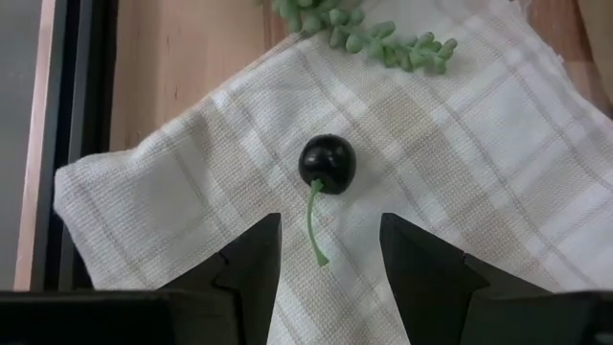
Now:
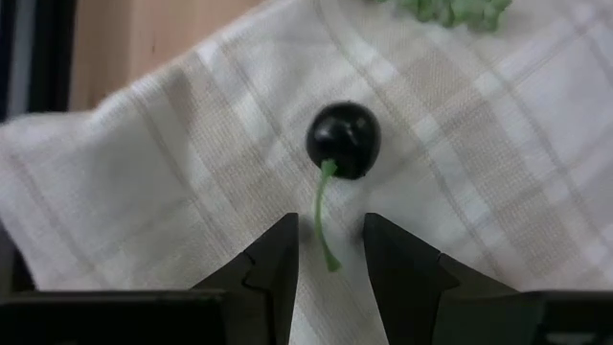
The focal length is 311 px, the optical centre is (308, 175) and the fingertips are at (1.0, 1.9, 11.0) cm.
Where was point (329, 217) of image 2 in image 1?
[319, 224]
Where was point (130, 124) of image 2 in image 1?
[163, 157]
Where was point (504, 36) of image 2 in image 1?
[452, 77]
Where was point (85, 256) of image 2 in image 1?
[132, 261]
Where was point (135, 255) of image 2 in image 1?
[168, 258]
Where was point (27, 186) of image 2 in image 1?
[91, 209]
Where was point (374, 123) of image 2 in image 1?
[349, 151]
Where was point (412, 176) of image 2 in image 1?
[384, 190]
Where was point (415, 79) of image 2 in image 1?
[382, 113]
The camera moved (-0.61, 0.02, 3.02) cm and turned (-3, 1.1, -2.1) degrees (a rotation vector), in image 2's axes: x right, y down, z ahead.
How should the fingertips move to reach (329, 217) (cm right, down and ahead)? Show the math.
In image 1: (319, 224)
Lens distortion: small
Without the rotation = (319, 224) rotated by (3, -1.1, 2.1) degrees = (311, 208)
Parallax in x = 311 - 329 = -18 px
Pixels from centre = 311 - 308 = 3 px
Depth = (focal length * move right - pixels from centre * move ahead) / parallax = (311 * (-0.61) - 3 * 3.02) / (-18) = (-189.71 - 9.06) / (-18) = -198.77 / (-18) = 11.0 cm
Right of the camera = (x - centre x) * depth / focal length = (329 - 308) * 11.0 / 311 = 0.7 cm
Down from the camera = (y - centre y) * depth / focal length = (217 - 175) * 11.0 / 311 = 1.5 cm
From the fingertips = (right, down, depth) - fingertips = (0.7, 1.5, 11.0) - (1.0, 1.9, 11.0) = (-0.3, -0.4, 0.0) cm
If I closed now, would that point be between the fingertips? yes
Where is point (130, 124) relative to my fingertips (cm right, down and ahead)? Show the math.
In image 1: (163, 157)
Lens distortion: small
Without the rotation = (163, 157) rotated by (3, -1.1, 2.1) degrees = (156, 135)
Parallax in x = 156 - 130 = 26 px
Pixels from centre = 156 - 308 = -152 px
Depth = (focal length * move right - pixels from centre * move ahead) / parallax = (311 * (-0.61) - (-152) * 3.02) / 26 = (-189.71 - (-459.04)) / 26 = 269.33 / 26 = 10.4 cm
Right of the camera = (x - centre x) * depth / focal length = (130 - 308) * 10.4 / 311 = -6.0 cm
Down from the camera = (y - centre y) * depth / focal length = (124 - 175) * 10.4 / 311 = -1.7 cm
From the fingertips = (right, down, depth) - fingertips = (-6.0, -1.7, 10.4) - (1.0, 1.9, 11.0) = (-7.0, -3.6, -0.6) cm
If I closed now, would that point be between the fingertips? no
